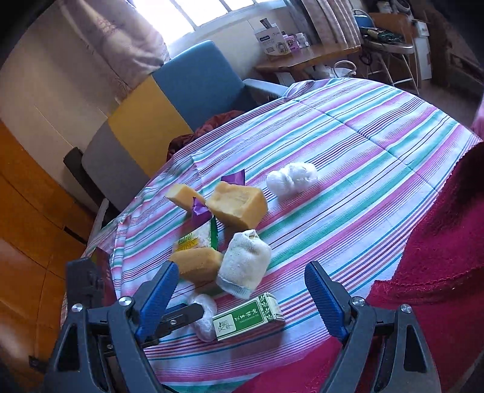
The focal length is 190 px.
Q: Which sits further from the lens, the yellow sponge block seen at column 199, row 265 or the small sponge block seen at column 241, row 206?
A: small sponge block
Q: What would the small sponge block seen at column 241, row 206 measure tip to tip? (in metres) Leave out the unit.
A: 0.087
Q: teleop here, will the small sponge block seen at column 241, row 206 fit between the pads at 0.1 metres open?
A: Yep
